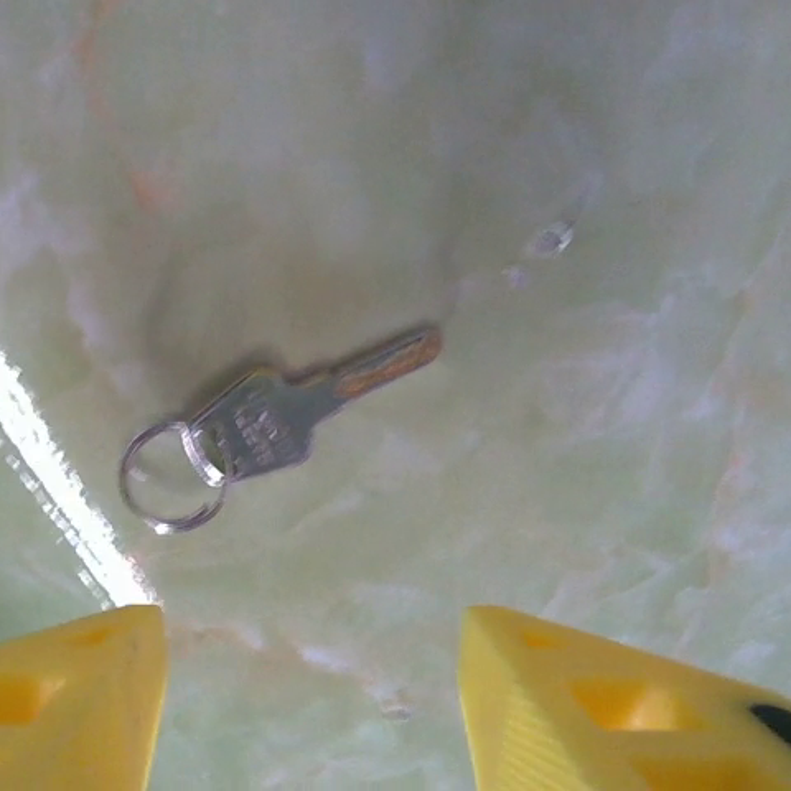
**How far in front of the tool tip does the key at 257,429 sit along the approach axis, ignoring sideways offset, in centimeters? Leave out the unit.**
4.0

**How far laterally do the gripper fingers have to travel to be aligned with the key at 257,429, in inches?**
0.4 to the left

